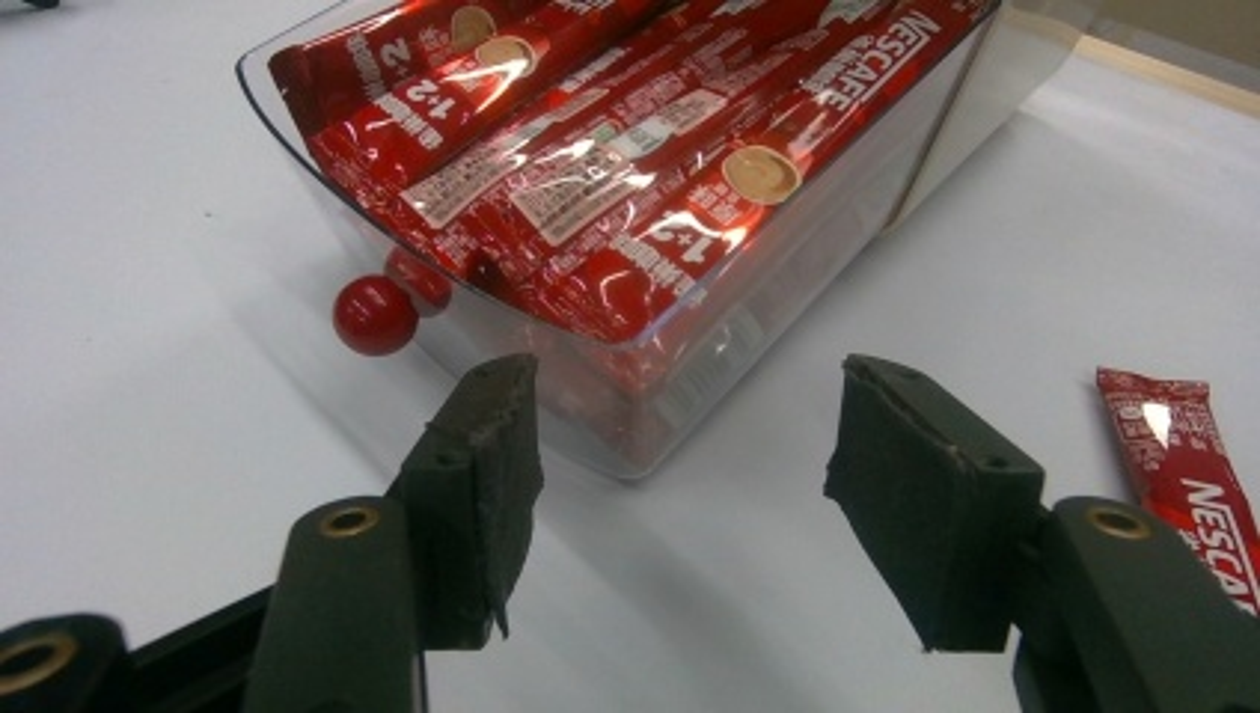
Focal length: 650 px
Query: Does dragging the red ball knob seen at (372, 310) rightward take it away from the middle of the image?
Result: no
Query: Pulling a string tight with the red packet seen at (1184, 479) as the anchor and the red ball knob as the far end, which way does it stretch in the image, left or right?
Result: left
